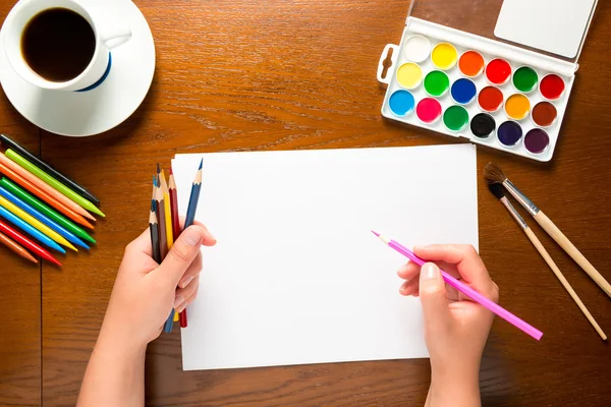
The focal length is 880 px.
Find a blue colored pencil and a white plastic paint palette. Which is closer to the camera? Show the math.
Blue colored pencil: at (187, 223), depth ~ 79.2 cm
White plastic paint palette: at (476, 89), depth ~ 88.4 cm
Compare the depths: 79.2 < 88.4
Closer to the camera: blue colored pencil
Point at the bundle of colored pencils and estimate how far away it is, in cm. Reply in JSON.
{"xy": [169, 223], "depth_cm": 78.7}
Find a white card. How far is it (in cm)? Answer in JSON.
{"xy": [318, 250], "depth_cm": 89.8}
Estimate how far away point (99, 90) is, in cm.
85.4
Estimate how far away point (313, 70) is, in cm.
88.6
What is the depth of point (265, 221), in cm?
89.6
